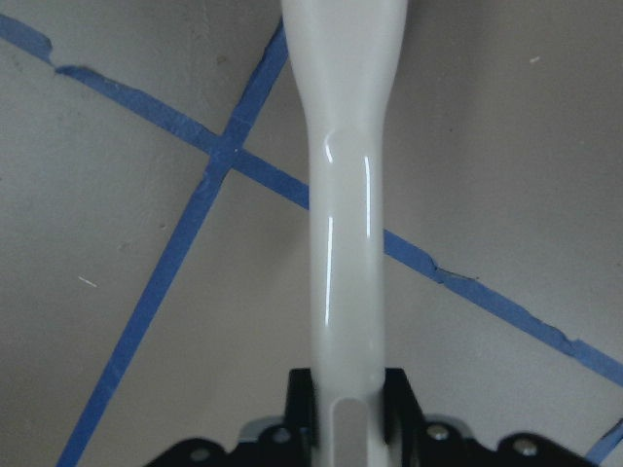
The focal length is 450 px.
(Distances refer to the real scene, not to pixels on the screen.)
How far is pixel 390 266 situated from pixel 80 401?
0.178m

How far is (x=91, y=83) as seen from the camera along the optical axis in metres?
0.192

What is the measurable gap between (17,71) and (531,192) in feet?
0.749

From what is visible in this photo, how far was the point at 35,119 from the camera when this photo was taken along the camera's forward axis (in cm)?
19.7

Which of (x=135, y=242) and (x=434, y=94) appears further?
(x=135, y=242)

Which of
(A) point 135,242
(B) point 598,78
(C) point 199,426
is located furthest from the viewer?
(C) point 199,426

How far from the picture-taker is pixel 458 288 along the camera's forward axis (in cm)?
20.9

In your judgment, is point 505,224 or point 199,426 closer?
point 505,224

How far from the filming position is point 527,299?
0.686 ft

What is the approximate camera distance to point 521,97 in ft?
0.608

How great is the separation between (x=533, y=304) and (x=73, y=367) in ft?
0.756

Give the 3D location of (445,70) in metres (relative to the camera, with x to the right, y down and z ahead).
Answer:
(0.052, -0.066, 0.184)

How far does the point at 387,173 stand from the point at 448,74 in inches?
1.85

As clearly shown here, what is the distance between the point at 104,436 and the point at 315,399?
0.538 ft

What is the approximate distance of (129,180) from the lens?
203 millimetres

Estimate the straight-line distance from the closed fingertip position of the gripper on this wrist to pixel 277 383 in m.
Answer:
0.077

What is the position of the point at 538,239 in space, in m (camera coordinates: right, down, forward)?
(0.099, 0.004, 0.201)

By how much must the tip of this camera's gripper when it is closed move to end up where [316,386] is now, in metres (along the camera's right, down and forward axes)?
(-0.011, -0.011, -0.019)

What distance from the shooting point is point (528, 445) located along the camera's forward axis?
103 mm

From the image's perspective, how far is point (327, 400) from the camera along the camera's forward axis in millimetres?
139

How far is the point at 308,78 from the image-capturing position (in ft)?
0.466

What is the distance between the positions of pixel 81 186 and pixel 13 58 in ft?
0.195

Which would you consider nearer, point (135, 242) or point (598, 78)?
point (598, 78)

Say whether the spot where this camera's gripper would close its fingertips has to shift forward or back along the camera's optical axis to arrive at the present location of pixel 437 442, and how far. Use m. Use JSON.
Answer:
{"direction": "back", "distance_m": 0.051}

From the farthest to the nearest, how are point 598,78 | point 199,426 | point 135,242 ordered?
point 199,426 → point 135,242 → point 598,78

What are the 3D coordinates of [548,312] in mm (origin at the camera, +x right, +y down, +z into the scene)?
(108, 39, 210)

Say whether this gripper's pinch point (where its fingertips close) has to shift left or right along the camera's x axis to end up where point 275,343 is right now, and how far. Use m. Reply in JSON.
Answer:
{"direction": "left", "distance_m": 0.031}
